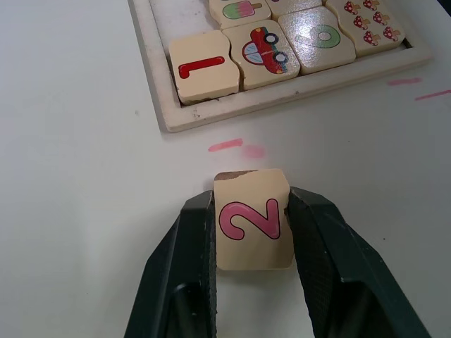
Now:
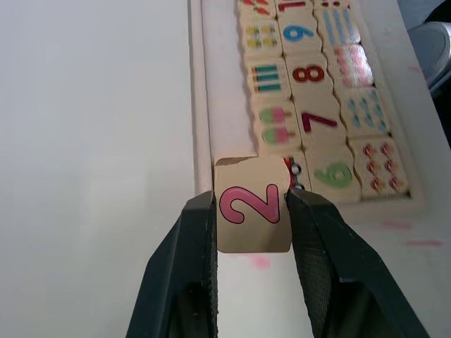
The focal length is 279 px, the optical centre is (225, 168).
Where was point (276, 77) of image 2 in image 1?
out of view
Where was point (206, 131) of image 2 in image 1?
[152, 22]
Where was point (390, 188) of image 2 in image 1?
[386, 38]
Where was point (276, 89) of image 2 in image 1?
out of view
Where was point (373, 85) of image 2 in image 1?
out of view
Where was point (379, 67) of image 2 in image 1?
out of view
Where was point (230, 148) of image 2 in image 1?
[186, 33]
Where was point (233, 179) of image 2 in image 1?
moved
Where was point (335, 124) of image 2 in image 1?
out of view
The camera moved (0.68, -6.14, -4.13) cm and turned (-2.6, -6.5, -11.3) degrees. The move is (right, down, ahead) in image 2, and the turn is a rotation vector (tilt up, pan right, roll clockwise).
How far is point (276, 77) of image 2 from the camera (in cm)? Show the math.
Match in image 1: out of view, so can't triangulate
Depth ≈ 18.9 cm
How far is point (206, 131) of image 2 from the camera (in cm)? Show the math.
Match in image 1: (152, 22)
Lens distortion: small
Without the rotation = (152, 22) rotated by (2.6, 6.5, 11.3) degrees = (215, 0)
Parallax in y = 0 - 131 = -131 px
Pixels from centre = 0 - 168 = -168 px
Depth = (focal length * move down - pixels from centre * move ahead) / parallax = (279 * (-6.14) - (-168) * (-4.13)) / (-131) = (-1713.06 - 693.84) / (-131) = -2406.9 / (-131) = 18.4 cm
